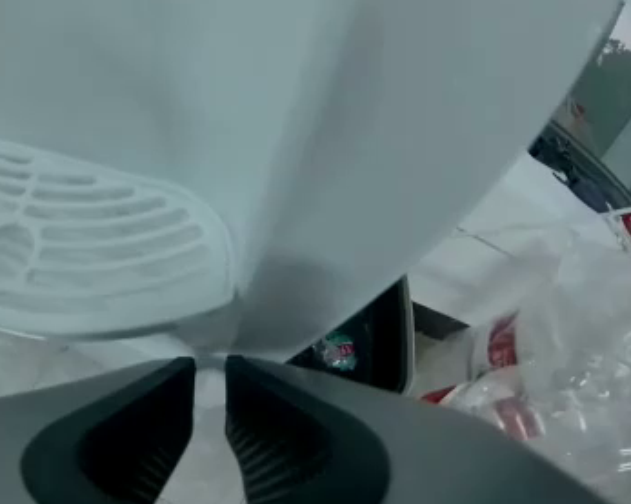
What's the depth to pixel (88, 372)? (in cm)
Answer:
34.0 cm
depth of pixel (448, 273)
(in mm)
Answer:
522 mm
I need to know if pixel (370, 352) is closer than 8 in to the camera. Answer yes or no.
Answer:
no
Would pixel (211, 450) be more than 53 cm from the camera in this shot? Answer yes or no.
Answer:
no
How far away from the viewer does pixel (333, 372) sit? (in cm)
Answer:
38.0 cm
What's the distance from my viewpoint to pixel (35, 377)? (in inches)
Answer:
11.4 in
